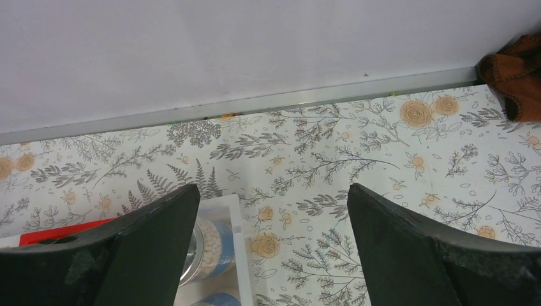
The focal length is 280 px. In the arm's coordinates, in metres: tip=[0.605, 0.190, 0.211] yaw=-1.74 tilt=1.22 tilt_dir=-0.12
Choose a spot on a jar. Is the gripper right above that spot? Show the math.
Jar: at (209, 261)
Where the gripper would land: (295, 225)
Offset right in the image ≈ -0.065 m
Offset up in the image ≈ -0.039 m
Image right, in the arm's axes = (cos(yaw), sin(yaw)) = (cos(-1.74), sin(-1.74)) = (-0.168, -0.986)
Image up, in the arm's axes = (-sin(yaw), cos(yaw)) = (0.986, -0.168)
Move = offset right * image right + offset up * image up = -0.065 * (-0.168, -0.986) + (-0.039) * (0.986, -0.168) = (-0.028, 0.071) m
New position = tip + move = (0.605, 0.190) + (-0.028, 0.071) = (0.577, 0.261) m
Distance to move = sqrt((-0.028)^2 + 0.071^2) = 0.076 m
Lined up (within 0.02 m)? 0.076 >= 0.02, so no
